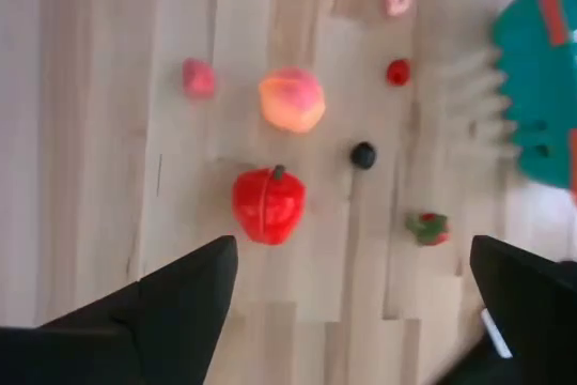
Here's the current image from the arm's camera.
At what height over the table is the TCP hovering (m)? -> around 0.210 metres
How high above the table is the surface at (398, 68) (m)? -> around 0.017 metres
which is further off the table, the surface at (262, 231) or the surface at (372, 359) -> the surface at (262, 231)
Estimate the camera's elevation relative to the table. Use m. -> around 0.311 metres
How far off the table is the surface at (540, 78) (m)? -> around 0.062 metres
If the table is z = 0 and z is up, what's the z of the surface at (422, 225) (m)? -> around 0.019 metres
